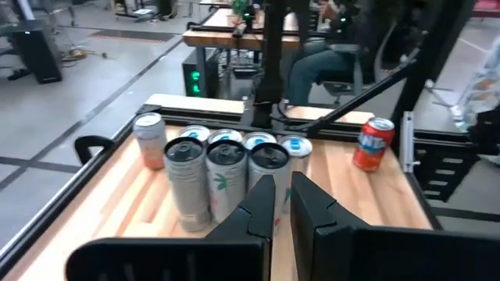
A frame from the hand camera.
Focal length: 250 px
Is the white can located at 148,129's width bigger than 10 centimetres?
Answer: Nope.
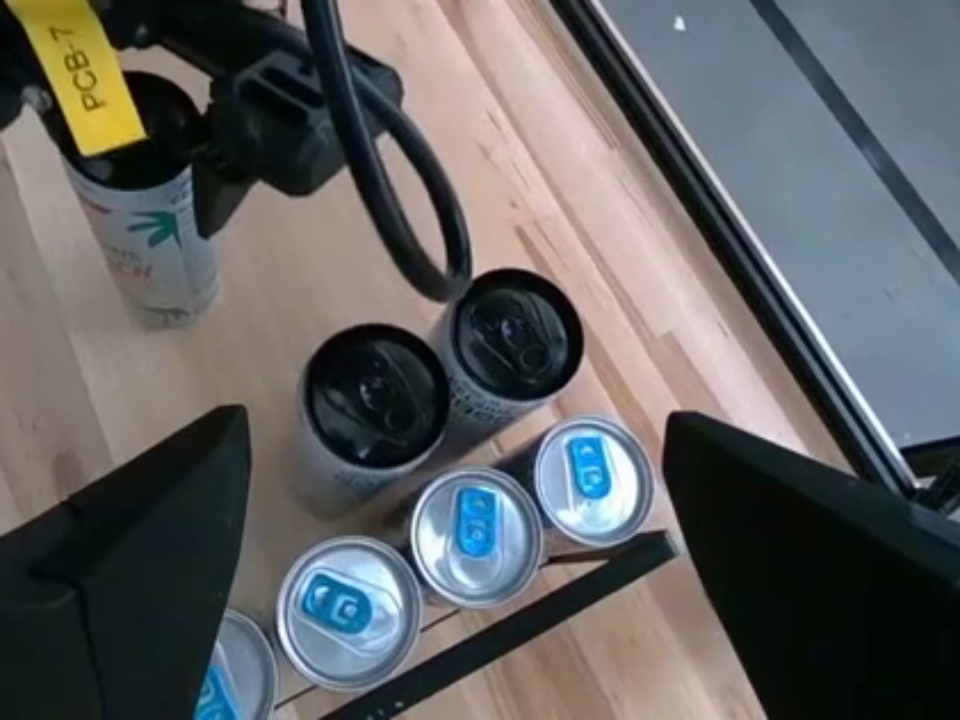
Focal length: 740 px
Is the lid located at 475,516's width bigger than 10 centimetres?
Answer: Nope.
